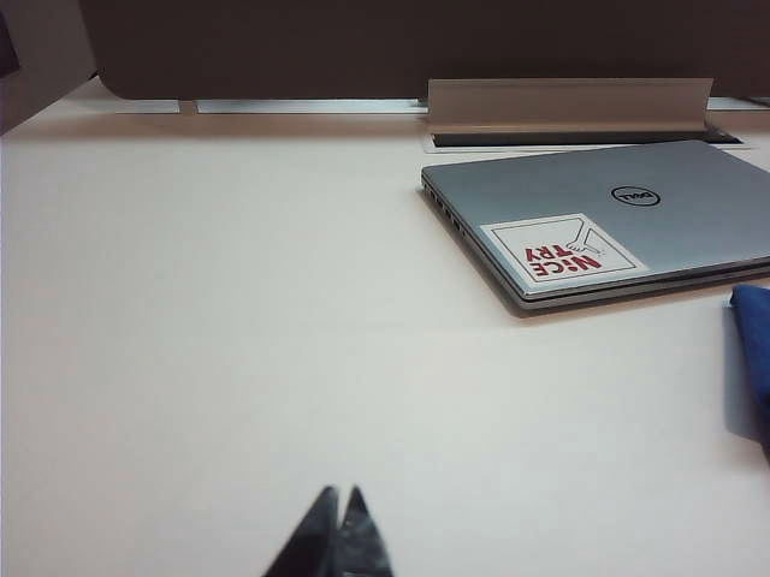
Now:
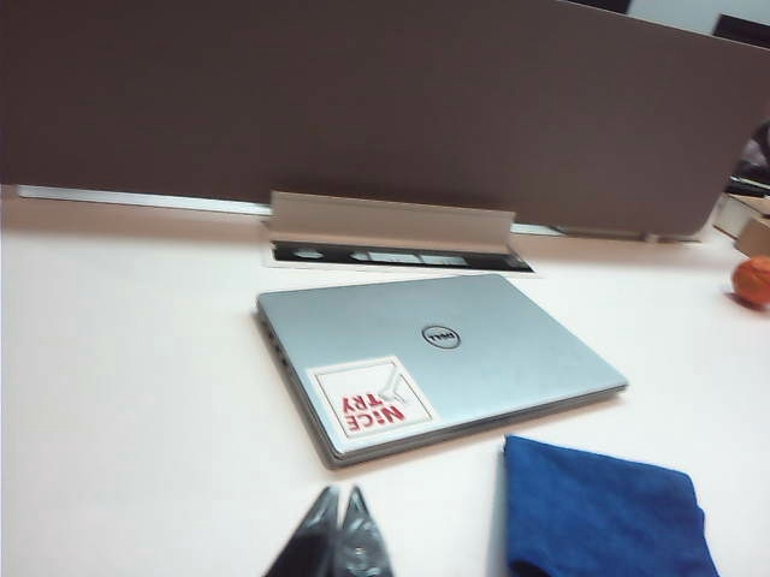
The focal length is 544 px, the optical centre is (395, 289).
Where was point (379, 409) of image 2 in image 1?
[569, 258]
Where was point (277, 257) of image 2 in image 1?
[439, 145]
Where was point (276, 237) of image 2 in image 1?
[436, 130]
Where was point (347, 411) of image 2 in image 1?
[531, 259]
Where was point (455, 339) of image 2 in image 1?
[653, 198]
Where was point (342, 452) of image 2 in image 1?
[530, 294]
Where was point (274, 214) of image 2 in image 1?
[431, 107]
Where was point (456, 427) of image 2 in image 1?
[667, 276]
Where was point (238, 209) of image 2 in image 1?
[394, 109]
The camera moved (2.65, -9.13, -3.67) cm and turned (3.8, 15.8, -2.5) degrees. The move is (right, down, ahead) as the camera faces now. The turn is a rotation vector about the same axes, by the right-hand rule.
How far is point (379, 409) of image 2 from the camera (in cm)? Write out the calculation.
Same point in image 1: (569, 258)
Lens distortion: small
Without the rotation = (569, 258) rotated by (-3.8, -15.8, 2.5) degrees = (414, 299)
Disparity in y = 299 − 409 = -110 px
Pixels from centre = 299 − 289 = 10 px
Depth = (focal length × move down − pixels from centre × move ahead) / disparity = (544 × (-9.13) − 10 × (-3.67)) / (-110) = (-4966.72 − (-36.7)) / (-110) = -4930.02 / (-110) = 44.8 cm
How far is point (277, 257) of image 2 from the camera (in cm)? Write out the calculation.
Same point in image 1: (439, 145)
Lens distortion: small
Without the rotation = (439, 145) rotated by (-3.8, -15.8, 2.5) degrees = (294, 180)
Disparity in y = 180 − 257 = -77 px
Pixels from centre = 180 − 289 = -109 px
Depth = (focal length × move down − pixels from centre × move ahead) / disparity = (544 × (-9.13) − (-109) × (-3.67)) / (-77) = (-4966.72 − 400.03) / (-77) = -5366.75 / (-77) = 69.7 cm
